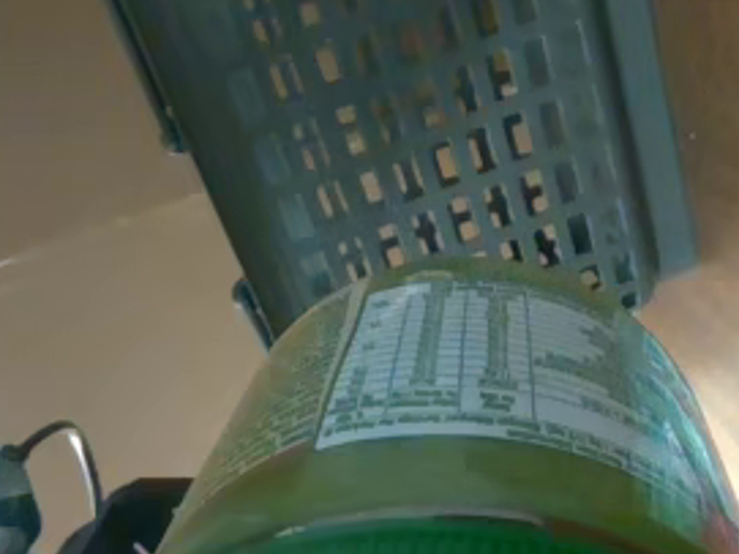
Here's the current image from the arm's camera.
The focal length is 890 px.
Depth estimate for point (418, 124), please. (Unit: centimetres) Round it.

50 centimeters

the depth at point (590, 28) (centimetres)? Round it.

50 centimeters

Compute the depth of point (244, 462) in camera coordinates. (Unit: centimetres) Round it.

9 centimeters

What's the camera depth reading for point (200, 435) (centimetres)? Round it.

102 centimeters

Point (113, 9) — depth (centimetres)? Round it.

46 centimeters

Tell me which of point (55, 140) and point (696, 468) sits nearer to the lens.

point (696, 468)

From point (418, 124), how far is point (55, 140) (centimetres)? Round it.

53 centimeters

